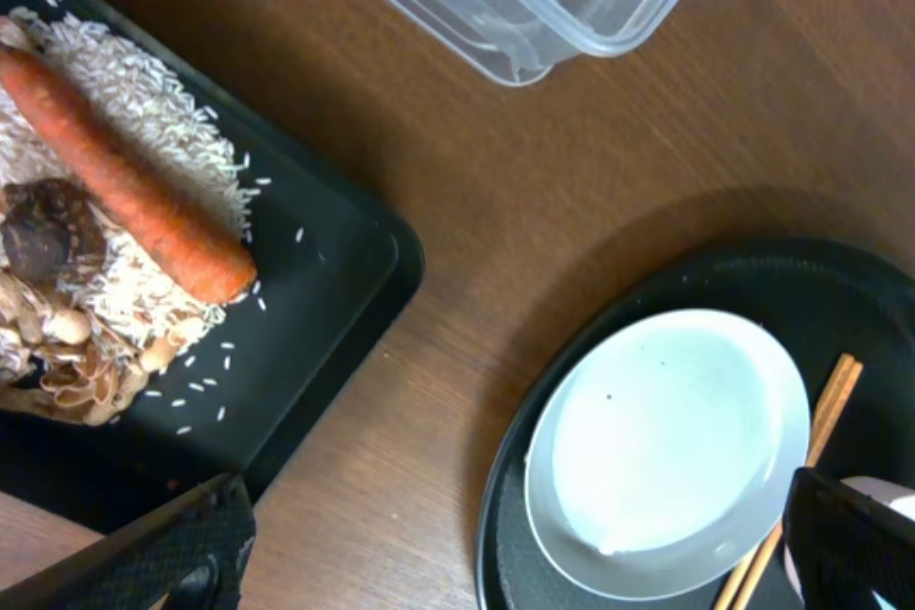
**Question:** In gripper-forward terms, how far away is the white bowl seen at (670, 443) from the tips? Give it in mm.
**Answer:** 201 mm

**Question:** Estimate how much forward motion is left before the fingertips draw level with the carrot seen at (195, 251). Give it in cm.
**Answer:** 14 cm

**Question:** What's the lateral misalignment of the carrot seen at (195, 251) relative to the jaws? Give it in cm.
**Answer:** 14 cm to the left

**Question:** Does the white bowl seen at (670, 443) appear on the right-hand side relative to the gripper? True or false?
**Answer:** true

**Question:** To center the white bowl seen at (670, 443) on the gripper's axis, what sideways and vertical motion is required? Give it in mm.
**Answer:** 92 mm to the right, 155 mm down

